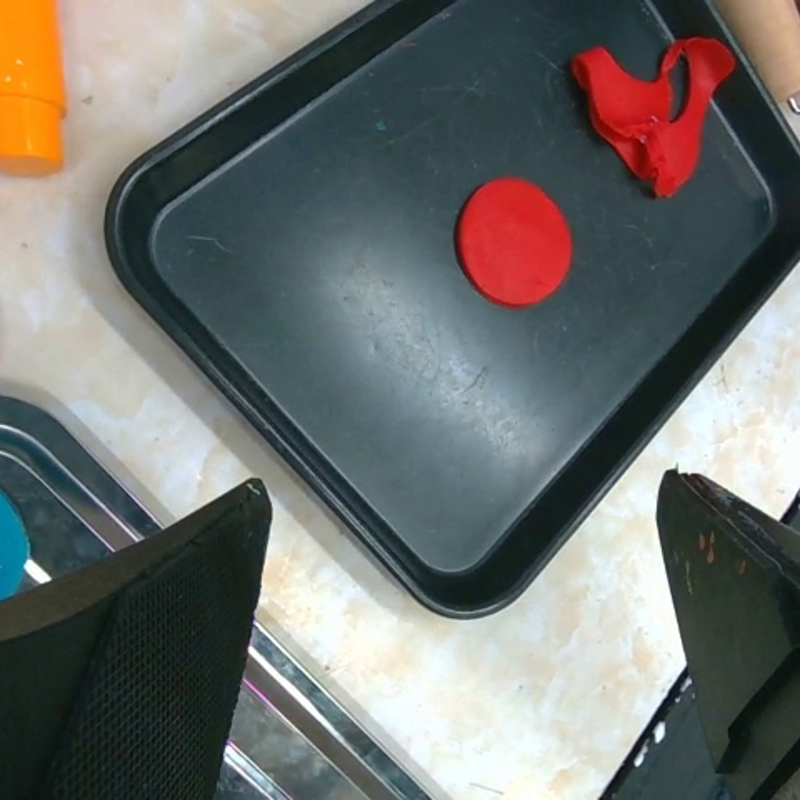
<question>How far does the hand have to reach forward to get level with the orange handle at (9, 34)? Answer in m. Just the number.</question>
<answer>0.176</answer>
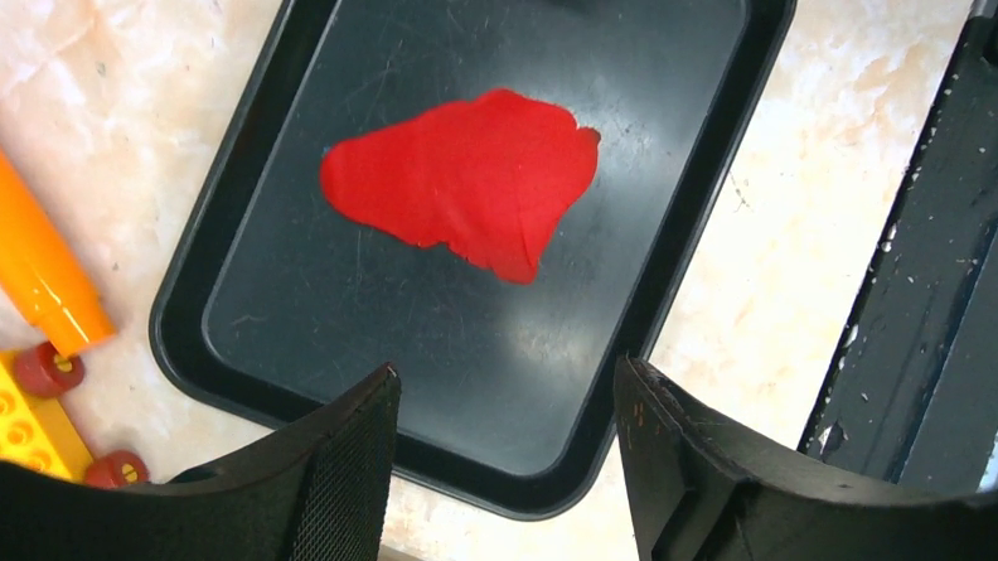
<question>How far does the hand have to reach forward to get level with the orange handle at (22, 251)? Answer in m. Just the number.</question>
<answer>0.098</answer>
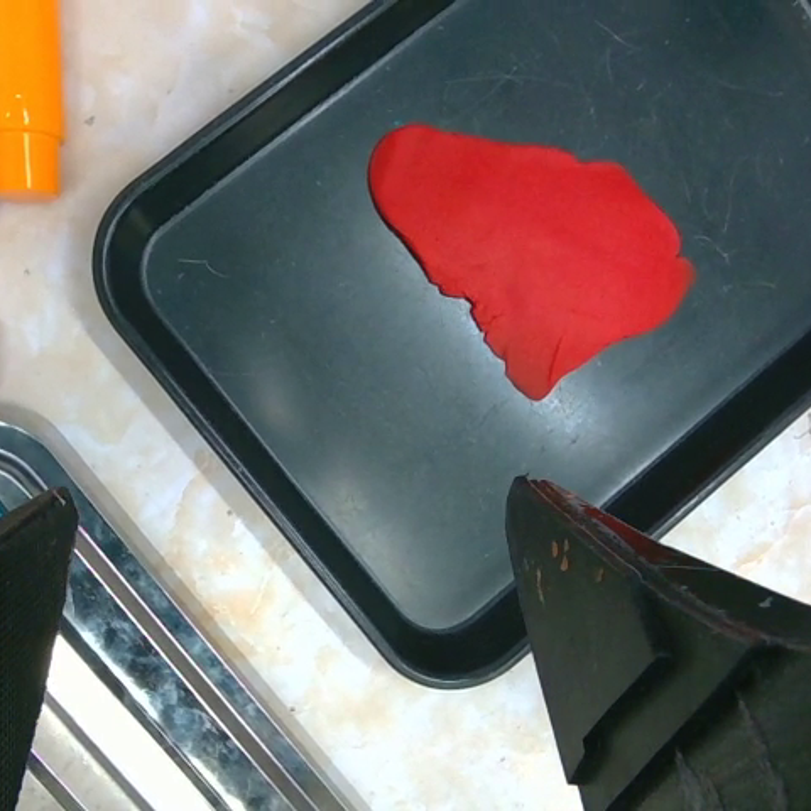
<question>How far does the hand have to reach forward to get level with the orange handle at (14, 43)? Answer in m. Just the number.</question>
<answer>0.177</answer>
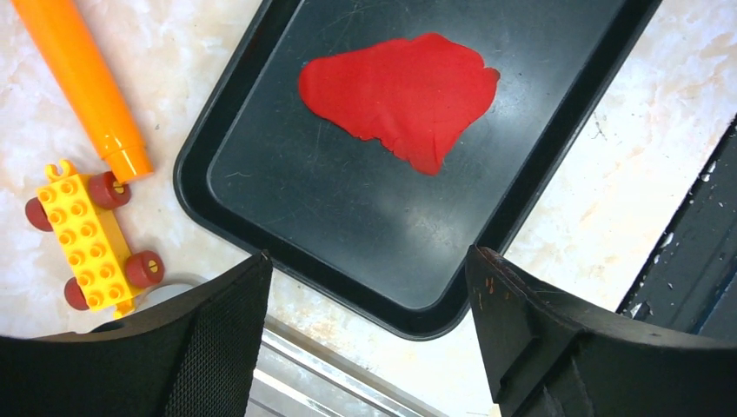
<question>How far does the hand have to reach forward to get level with the orange handle at (121, 152)? Answer in m. Just the number.</question>
<answer>0.117</answer>
